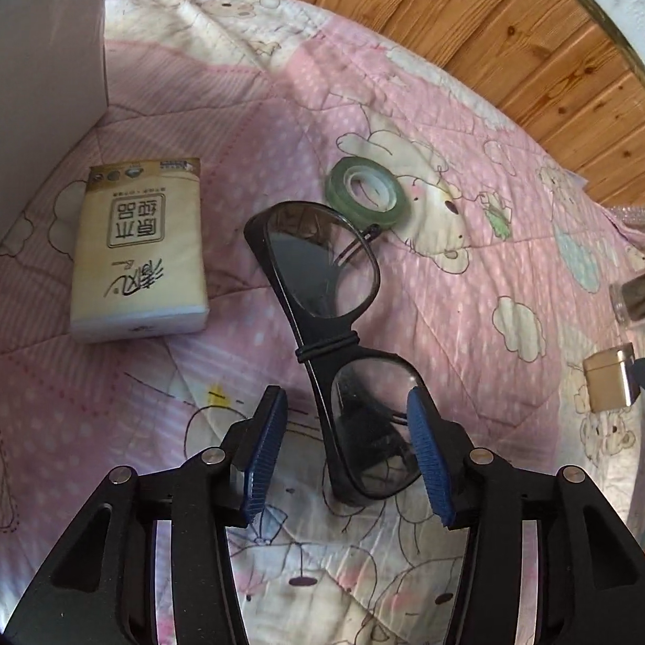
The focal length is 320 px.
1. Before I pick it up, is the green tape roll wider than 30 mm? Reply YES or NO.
YES
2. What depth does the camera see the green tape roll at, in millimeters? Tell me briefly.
Roughly 179 mm from the viewpoint.
